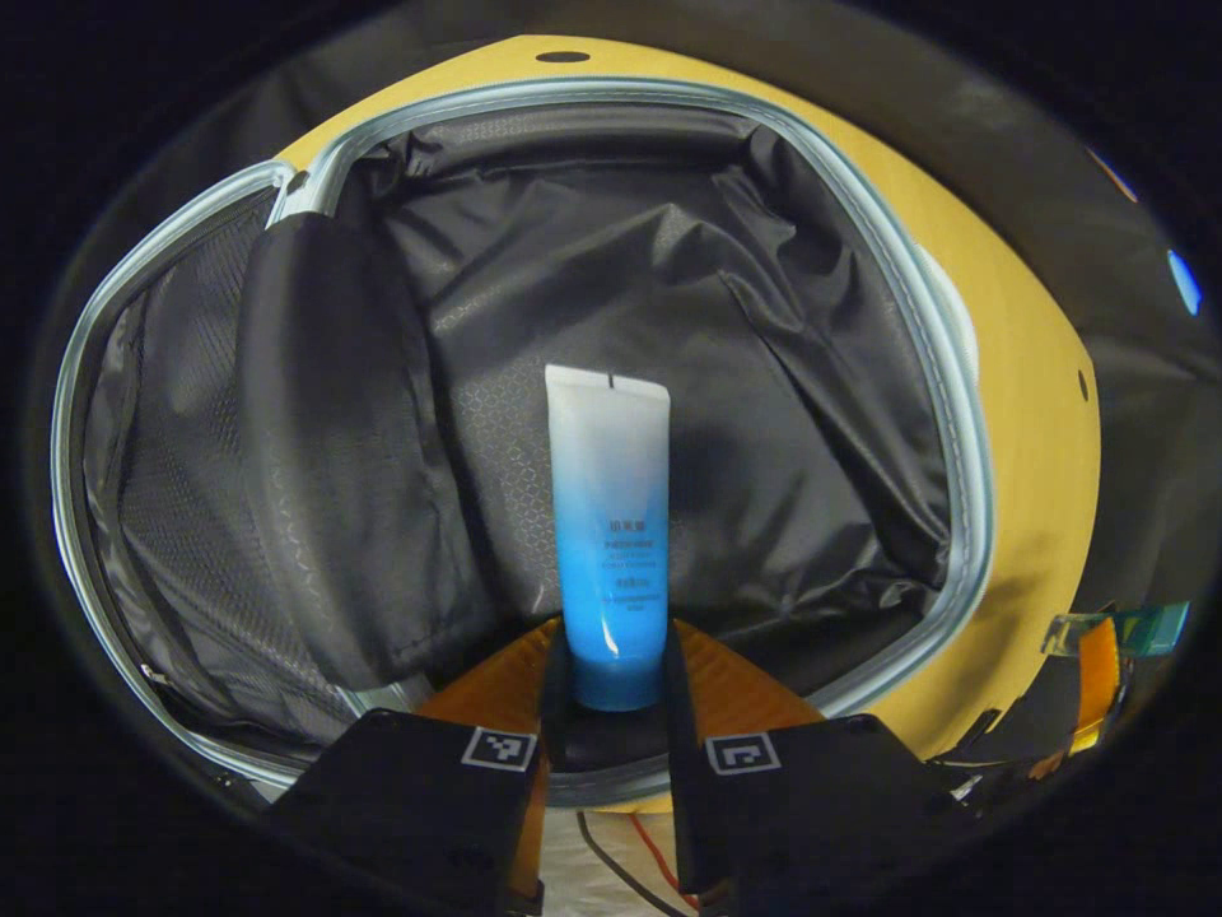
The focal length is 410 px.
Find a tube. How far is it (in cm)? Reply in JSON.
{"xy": [606, 409], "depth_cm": 12.5}
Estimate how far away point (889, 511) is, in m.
0.148
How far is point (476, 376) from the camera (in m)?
0.142
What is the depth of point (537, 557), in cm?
14.0
